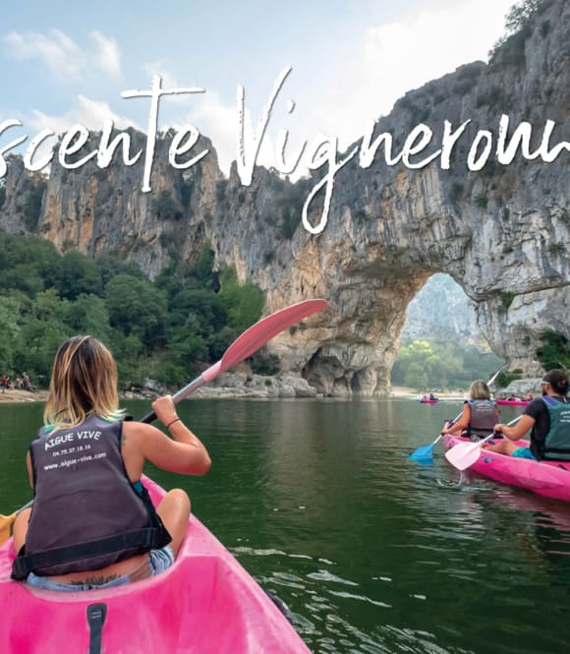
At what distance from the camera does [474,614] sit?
2795mm

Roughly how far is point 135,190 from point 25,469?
48430mm

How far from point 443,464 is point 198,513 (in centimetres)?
449

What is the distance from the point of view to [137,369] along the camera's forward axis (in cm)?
3541

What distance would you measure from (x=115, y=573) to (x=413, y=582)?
2.17m

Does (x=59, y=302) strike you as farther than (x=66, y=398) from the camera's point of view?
Yes

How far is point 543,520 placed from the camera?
4703 mm

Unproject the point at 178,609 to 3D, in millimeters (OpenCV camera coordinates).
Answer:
(-422, 1117, 1982)

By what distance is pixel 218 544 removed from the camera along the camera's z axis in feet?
7.98

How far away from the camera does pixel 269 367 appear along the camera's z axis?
41.7 m

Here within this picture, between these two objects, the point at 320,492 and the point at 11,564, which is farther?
the point at 320,492

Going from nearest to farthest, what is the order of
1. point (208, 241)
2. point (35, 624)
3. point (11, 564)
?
point (35, 624) → point (11, 564) → point (208, 241)

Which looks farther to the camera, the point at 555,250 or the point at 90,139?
the point at 90,139

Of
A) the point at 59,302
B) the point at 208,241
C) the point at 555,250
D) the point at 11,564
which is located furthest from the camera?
the point at 208,241

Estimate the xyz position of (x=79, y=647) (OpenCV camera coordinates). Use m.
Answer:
(-0.70, 1.09, 1.71)

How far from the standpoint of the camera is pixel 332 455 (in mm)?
8820

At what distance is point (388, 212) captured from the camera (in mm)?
33406

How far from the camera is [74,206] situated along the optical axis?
171ft

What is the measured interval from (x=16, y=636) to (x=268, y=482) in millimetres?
4821

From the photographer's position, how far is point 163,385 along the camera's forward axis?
36.6 m

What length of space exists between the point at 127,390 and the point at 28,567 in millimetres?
33102

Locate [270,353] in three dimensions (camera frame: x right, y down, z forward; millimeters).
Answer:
(-1189, 2214, 41781)

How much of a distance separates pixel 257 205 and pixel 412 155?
16.8 meters
